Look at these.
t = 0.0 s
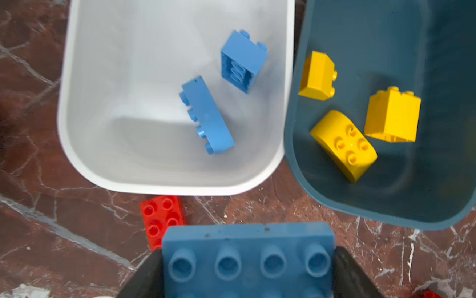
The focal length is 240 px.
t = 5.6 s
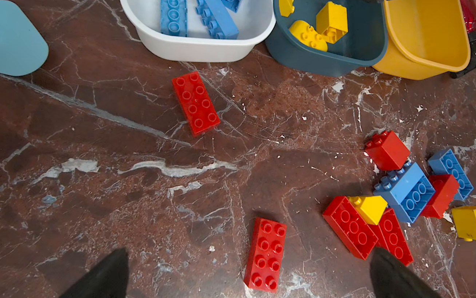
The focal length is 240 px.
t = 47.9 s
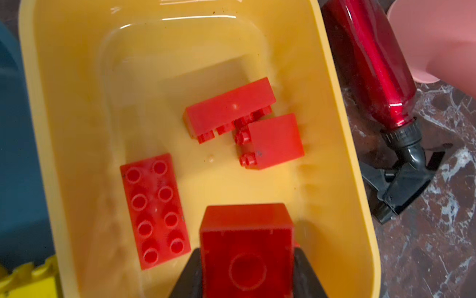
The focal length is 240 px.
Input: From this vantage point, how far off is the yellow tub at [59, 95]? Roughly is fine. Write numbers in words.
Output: Five inches.
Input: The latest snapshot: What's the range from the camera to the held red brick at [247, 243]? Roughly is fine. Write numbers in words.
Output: Three inches.
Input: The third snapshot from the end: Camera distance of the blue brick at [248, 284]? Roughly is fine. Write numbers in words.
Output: Four inches.
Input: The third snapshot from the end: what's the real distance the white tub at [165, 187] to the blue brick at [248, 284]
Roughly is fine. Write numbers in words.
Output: Four inches.
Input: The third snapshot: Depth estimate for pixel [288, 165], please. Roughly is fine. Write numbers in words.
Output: Eight inches.
